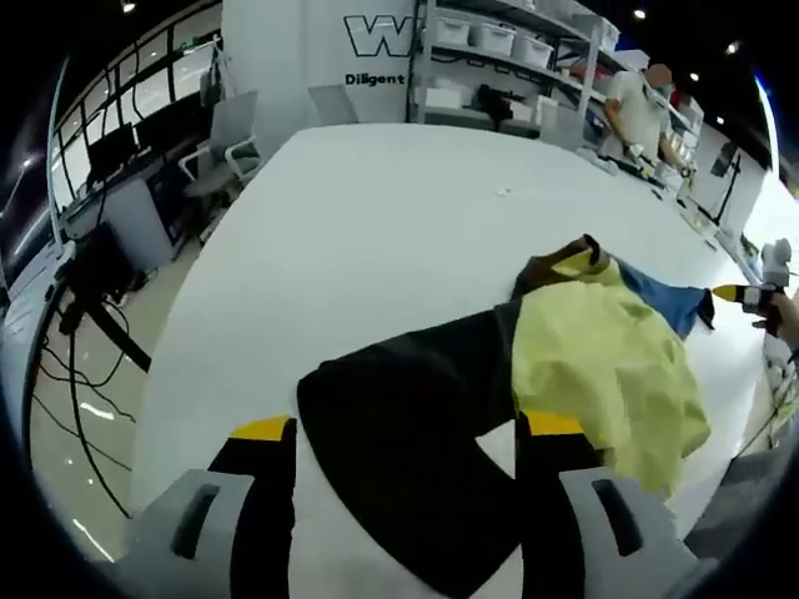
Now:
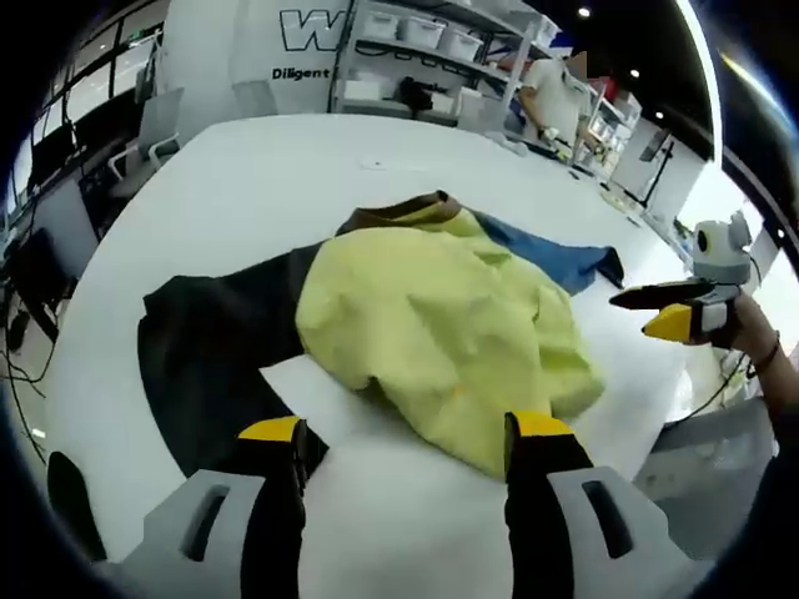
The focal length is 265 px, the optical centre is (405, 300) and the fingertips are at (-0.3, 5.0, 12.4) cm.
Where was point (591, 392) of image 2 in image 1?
[700, 437]
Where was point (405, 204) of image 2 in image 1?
[562, 250]
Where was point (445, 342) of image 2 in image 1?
[630, 406]
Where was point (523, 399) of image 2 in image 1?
[670, 452]
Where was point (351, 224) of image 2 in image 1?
[528, 274]
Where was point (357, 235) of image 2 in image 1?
[548, 292]
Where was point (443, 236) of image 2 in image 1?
[597, 287]
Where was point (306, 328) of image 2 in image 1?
[523, 394]
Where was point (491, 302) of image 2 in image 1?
[660, 368]
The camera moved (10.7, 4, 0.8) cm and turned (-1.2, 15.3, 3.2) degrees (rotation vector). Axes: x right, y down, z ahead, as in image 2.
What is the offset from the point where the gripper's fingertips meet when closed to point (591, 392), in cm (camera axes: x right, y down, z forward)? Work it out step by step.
Match in image 1: (700, 437)
Lens distortion: too large to triangulate
Estimated depth ≈ 15.2 cm
Right of the camera ≈ 13.7 cm
Down from the camera ≈ 6.8 cm
From the fingertips = (right, down, depth) - fingertips = (13.7, 6.8, 15.2) - (-0.3, 5.0, 12.4) = (14.0, 1.8, 2.8) cm
If I closed now, would that point be between the fingertips? no
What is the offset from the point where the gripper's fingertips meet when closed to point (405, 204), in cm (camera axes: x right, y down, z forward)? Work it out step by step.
Match in image 1: (562, 250)
Lens distortion: too large to triangulate
Estimated depth ≈ 29.6 cm
Right of the camera ≈ 0.0 cm
Down from the camera ≈ -11.3 cm
From the fingertips = (right, down, depth) - fingertips = (0.0, -11.3, 29.6) - (-0.3, 5.0, 12.4) = (0.3, -16.3, 17.2) cm
If I closed now, would that point be between the fingertips? no
